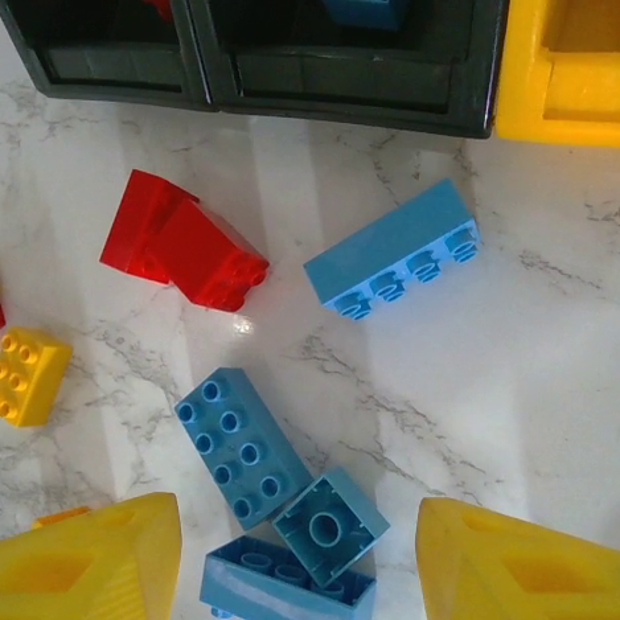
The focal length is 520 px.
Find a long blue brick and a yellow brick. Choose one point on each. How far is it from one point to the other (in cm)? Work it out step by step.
Long blue brick: pixel (391, 250), depth ≈ 19.2 cm
Yellow brick: pixel (25, 377), depth ≈ 27.7 cm
Difference in the image plane ≈ 18.9 cm
Depth difference = 27.7 - 19.2 = 8.5 cm
Total distance = √(difference in the image plane² + depth difference²) = √(18.9² + 8.5²) = 20.7 cm
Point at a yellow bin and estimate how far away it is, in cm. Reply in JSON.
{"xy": [614, 111], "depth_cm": 16.2}
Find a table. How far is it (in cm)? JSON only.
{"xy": [614, 398], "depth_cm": 18.5}
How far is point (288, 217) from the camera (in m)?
0.247
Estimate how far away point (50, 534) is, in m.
0.074
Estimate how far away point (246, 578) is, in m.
0.200
